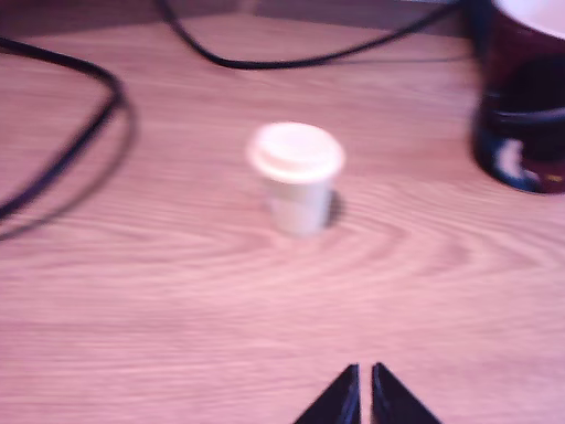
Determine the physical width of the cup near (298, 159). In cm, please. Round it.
Roughly 3cm.
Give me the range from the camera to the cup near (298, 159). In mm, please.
Roughly 201mm.
